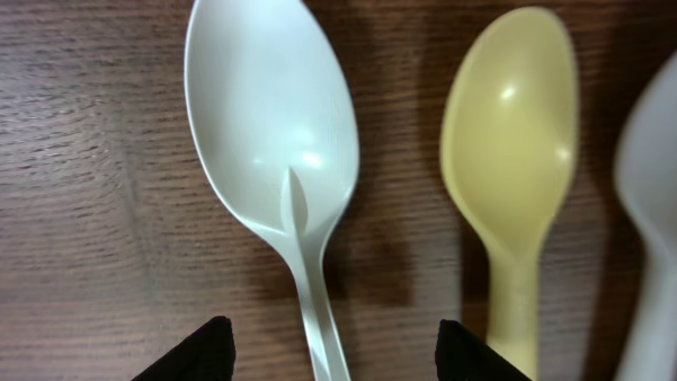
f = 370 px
Does the white spoon at (x=657, y=159) lie left or right of the jaws? Pretty sure it's right.
Q: Based on the wrist camera image, which vertical direction must the end effector shift to point directly at the white spoon at (x=657, y=159)? Up, in the camera frame.
Give the along-axis distance from the fingertip plane to the white spoon at (x=657, y=159). 15 millimeters in the pointing direction.
